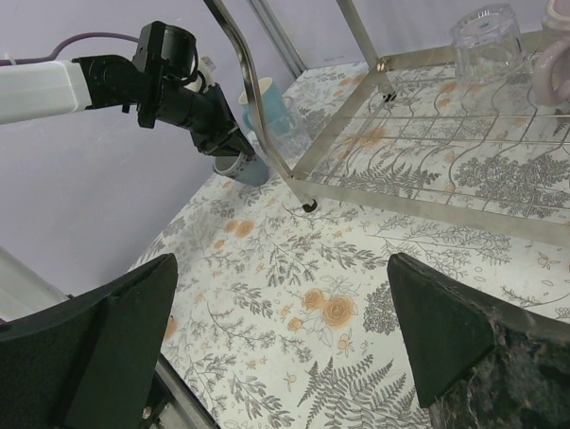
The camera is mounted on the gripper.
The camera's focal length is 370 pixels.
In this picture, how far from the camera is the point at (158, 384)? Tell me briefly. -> It's about 501 mm away.
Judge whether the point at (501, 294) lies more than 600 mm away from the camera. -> no
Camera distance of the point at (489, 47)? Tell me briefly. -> The camera is 397 mm from the point at (489, 47).
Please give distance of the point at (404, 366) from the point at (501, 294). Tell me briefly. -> Best guess: 114 mm.
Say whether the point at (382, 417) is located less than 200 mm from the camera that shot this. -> no
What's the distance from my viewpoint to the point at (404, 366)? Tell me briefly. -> Roughly 351 mm.
